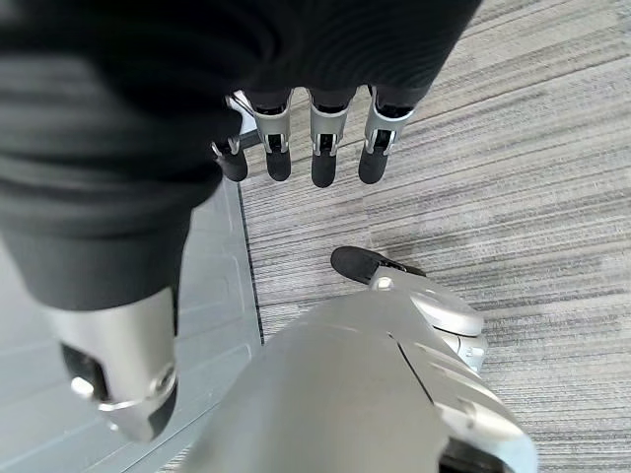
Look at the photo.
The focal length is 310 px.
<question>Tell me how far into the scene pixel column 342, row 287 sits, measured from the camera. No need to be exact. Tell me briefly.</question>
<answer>Pixel column 342, row 287 is at a depth of 25 inches.</answer>
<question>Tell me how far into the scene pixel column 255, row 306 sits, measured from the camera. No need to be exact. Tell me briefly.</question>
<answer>Pixel column 255, row 306 is at a depth of 26 inches.</answer>
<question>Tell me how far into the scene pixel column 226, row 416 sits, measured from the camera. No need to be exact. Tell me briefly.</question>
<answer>Pixel column 226, row 416 is at a depth of 4 inches.</answer>
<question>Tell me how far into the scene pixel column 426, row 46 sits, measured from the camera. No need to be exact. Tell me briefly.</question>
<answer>Pixel column 426, row 46 is at a depth of 3 inches.</answer>
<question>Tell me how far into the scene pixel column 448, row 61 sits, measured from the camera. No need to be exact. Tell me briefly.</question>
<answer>Pixel column 448, row 61 is at a depth of 23 inches.</answer>
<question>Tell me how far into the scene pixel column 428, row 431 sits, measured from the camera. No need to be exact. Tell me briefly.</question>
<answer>Pixel column 428, row 431 is at a depth of 4 inches.</answer>
